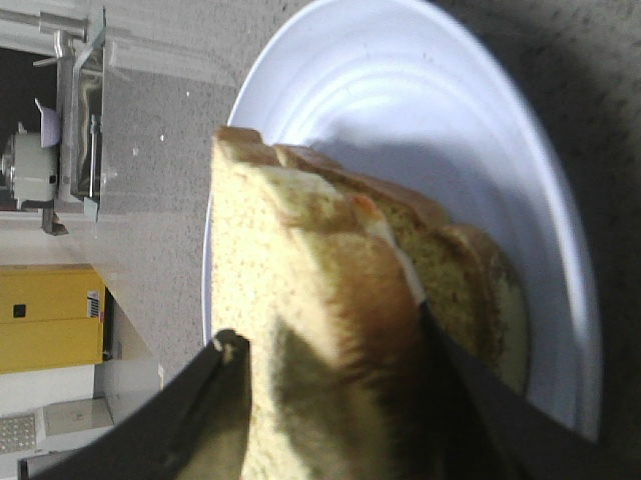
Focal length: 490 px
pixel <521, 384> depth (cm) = 13.7
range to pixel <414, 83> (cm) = 17.3
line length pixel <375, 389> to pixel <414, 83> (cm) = 11.5
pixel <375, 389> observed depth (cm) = 9.5
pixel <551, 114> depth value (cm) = 13.3
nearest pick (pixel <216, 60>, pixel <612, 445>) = pixel <612, 445>
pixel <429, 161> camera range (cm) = 17.0
